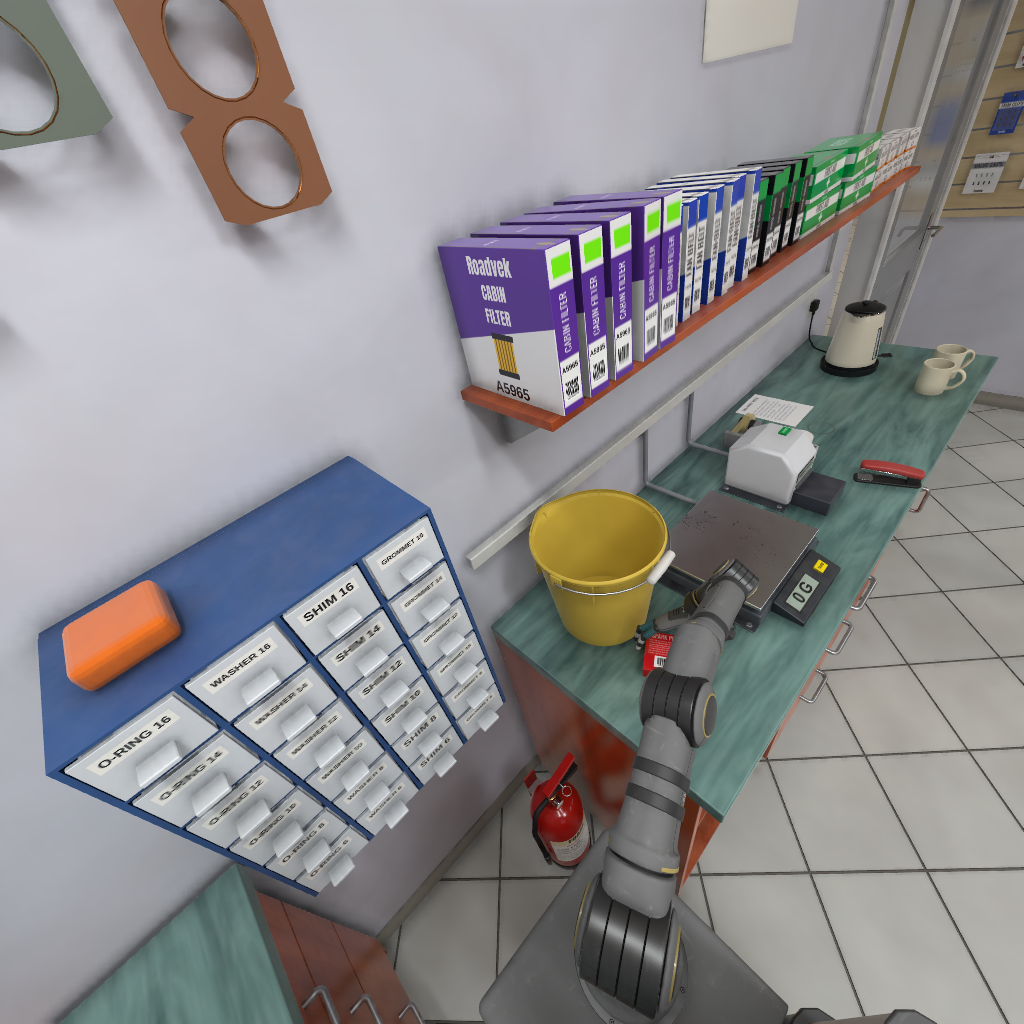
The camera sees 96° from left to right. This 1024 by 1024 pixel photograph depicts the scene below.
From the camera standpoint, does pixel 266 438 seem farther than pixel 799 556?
No

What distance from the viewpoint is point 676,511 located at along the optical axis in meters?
1.318

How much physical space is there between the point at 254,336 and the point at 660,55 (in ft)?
2.909

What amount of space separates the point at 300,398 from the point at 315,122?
31.4cm

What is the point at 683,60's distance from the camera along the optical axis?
2.863 feet

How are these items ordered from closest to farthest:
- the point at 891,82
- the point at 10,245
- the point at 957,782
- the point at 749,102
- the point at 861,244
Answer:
the point at 10,245, the point at 749,102, the point at 957,782, the point at 861,244, the point at 891,82

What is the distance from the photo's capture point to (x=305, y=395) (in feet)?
2.062

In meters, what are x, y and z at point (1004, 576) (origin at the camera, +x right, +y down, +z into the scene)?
(2.043, 0.268, 1.902)

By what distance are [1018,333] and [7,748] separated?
4.046m

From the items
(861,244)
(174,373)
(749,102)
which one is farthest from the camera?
(861,244)

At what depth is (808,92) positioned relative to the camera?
1222mm

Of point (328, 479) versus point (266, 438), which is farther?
point (328, 479)

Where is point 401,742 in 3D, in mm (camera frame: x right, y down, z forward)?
(-169, 352, 700)

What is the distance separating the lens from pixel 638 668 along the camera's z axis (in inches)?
38.73

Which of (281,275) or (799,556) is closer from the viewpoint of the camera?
(281,275)

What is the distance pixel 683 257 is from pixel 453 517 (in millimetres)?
617

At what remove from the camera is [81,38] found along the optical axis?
0.391 metres

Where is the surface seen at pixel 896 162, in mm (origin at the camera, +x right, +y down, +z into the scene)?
(1121, -1019, 1338)

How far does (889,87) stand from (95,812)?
11144 mm

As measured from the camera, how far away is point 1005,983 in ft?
3.666

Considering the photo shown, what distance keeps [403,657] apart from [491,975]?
129.1 cm

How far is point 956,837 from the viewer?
1330 mm

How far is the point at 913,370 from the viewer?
163.0 cm
